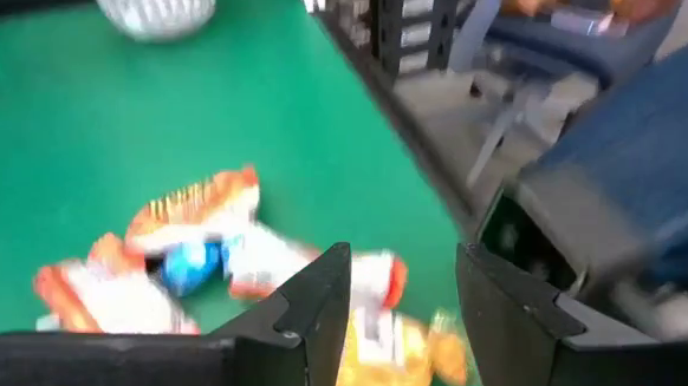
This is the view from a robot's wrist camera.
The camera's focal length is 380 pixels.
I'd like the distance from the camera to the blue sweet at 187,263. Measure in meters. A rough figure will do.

Somewhere near 0.16 m.

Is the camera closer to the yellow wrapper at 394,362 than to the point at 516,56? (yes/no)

yes

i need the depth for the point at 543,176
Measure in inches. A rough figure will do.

It's roughly 5 in from the lens.

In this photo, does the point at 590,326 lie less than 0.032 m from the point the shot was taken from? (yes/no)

no

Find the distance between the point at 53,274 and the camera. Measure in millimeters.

158 mm from the camera.

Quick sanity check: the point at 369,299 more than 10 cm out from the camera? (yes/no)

yes

